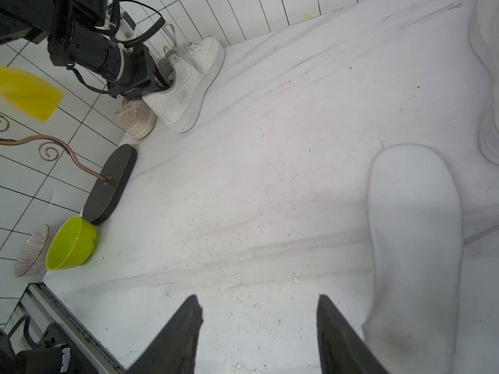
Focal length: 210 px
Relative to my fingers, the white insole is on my right.
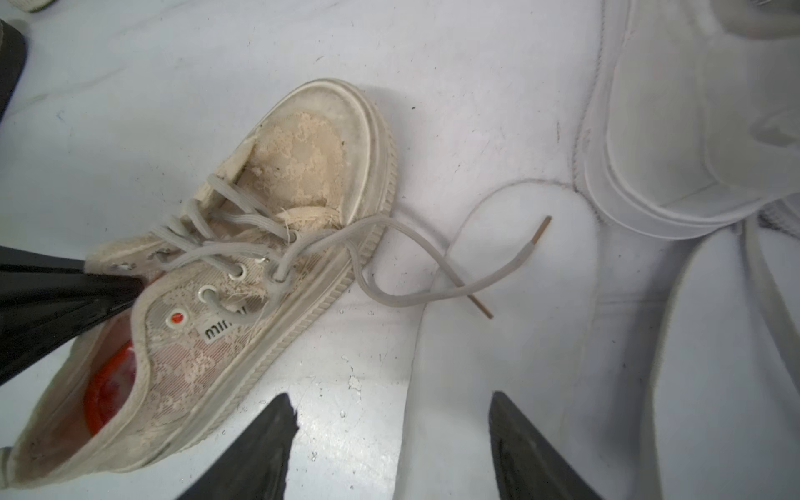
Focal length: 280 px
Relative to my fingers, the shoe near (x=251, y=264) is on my left.
